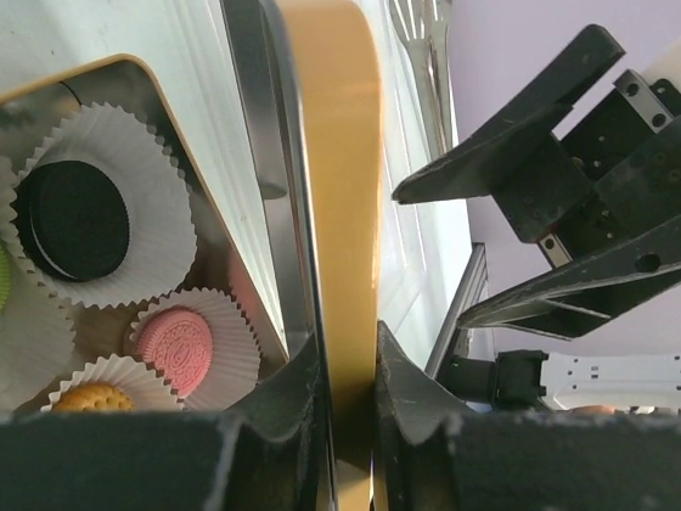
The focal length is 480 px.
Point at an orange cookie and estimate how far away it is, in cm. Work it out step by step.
Pixel: (89, 397)
Edge pixels: (61, 397), (128, 397)
Span in the image = 128 - 61 = 67 px
Physical span ≈ 2.9 cm
Depth = focal length · physical span / span in the image = 480 · 2.9 / 67 = 20.8 cm
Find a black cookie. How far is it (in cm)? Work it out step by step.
Pixel: (73, 214)
Edge pixels: (60, 162), (84, 282)
Span in the image = √((84 - 60)² + (282 - 162)²) = 122 px
Physical span ≈ 4.5 cm
Depth = focal length · physical span / span in the image = 480 · 4.5 / 122 = 17.7 cm
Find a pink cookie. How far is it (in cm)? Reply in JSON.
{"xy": [175, 341], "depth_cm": 23.6}
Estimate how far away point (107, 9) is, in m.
0.212
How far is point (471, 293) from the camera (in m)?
0.836
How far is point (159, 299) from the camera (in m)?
0.216
